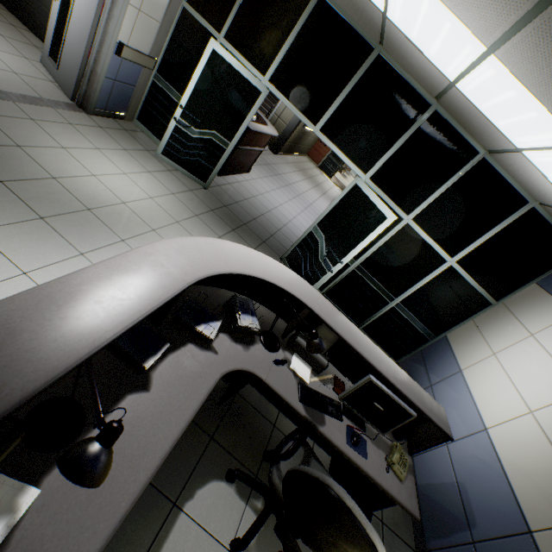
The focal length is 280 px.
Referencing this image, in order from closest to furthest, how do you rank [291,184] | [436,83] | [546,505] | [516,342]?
[546,505] < [436,83] < [516,342] < [291,184]

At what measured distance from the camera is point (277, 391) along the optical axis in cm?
201

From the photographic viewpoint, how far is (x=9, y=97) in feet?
11.2

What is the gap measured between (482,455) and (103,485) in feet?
12.1

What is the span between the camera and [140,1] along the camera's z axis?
371cm

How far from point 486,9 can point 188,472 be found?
144 inches

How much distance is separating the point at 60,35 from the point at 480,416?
7759 millimetres

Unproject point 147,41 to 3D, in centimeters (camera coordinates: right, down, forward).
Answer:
(-197, -358, 421)

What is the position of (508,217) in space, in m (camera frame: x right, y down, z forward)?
(3.35, -0.84, 3.97)

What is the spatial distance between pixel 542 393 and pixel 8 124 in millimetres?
6634

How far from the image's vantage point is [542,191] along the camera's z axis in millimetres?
3354

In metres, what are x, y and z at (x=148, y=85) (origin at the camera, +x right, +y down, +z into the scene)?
(-2.20, -3.29, 4.78)

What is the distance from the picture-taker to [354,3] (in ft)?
10.6

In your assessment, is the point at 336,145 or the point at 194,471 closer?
the point at 194,471

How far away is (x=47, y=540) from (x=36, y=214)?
2686 mm

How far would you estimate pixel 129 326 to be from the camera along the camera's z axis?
115cm

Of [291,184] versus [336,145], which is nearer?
[336,145]

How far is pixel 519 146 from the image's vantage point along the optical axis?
9.34 ft

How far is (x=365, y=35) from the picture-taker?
3.68m

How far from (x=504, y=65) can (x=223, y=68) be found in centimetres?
356

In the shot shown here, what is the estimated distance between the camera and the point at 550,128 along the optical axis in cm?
219

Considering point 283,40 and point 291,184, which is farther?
point 291,184

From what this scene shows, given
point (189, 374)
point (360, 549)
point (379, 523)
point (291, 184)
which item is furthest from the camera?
point (291, 184)
